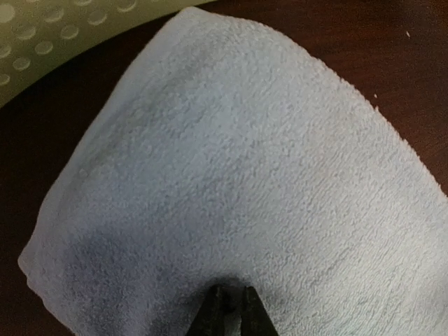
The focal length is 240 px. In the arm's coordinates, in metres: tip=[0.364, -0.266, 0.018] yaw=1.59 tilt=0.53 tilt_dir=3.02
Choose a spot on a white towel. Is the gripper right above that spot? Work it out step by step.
White towel: at (232, 164)
Spot straight below the gripper: (232, 297)
Error right in the image ≈ 0.000 m
Error up in the image ≈ 0.057 m
Image right, in the arm's axes = (cos(yaw), sin(yaw)) = (cos(1.59), sin(1.59)) = (-0.019, 1.000)
Image up, in the arm's axes = (-sin(yaw), cos(yaw)) = (-1.000, -0.019)
Move = error right × image right + error up × image up = 0.000 × (-0.019, 1.000) + 0.057 × (-1.000, -0.019) = (-0.057, -0.001) m
Goal = tip + move = (0.364, -0.266) + (-0.057, -0.001) = (0.307, -0.267) m
Distance to move = √((-0.057)² + (-0.001)²) = 0.057 m
Lined up (within 0.02 m)? 0.057 ≥ 0.02, so no
